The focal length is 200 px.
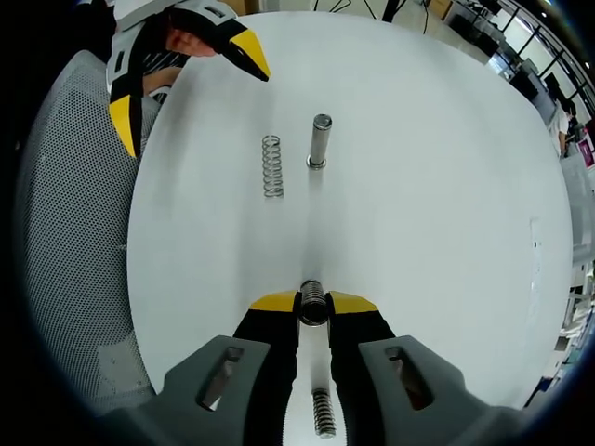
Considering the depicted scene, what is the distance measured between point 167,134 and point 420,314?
33.0 centimetres

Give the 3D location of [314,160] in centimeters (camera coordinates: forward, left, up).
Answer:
(16.2, -0.8, 4.6)

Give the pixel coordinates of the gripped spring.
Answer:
(312, 302)

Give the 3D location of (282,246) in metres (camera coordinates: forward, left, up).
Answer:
(0.153, 0.018, -0.025)

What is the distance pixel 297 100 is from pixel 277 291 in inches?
7.60

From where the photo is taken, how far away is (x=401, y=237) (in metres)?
0.160

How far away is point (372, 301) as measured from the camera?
145 millimetres

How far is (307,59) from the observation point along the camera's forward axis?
0.217 meters

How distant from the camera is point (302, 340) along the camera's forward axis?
5.24 inches

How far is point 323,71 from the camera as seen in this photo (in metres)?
0.211

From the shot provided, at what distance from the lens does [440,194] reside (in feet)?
0.574

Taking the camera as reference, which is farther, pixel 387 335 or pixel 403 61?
pixel 403 61

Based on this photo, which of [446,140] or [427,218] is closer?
[427,218]

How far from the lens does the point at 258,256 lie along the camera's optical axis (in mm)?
150

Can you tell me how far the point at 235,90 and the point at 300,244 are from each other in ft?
0.651

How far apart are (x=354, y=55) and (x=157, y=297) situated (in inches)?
15.80

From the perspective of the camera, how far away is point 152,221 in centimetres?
15.2
